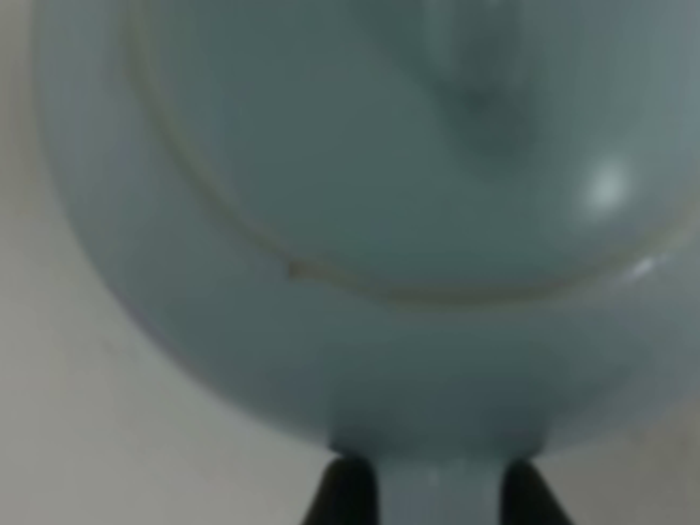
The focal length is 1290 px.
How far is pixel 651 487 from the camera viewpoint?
0.752 ft

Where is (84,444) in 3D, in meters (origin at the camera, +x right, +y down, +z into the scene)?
(-0.059, 0.041, 0.298)

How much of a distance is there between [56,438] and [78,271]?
44mm

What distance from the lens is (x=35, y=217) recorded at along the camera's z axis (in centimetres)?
28.2

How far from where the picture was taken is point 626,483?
23.1 cm

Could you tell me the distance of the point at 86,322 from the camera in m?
0.285

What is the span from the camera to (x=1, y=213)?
286mm

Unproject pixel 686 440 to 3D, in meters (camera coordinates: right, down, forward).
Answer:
(0.058, 0.030, 0.223)

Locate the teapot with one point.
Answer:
[446,56]

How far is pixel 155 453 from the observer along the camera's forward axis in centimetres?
28.7

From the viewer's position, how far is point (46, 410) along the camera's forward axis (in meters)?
0.300

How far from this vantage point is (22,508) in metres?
0.315
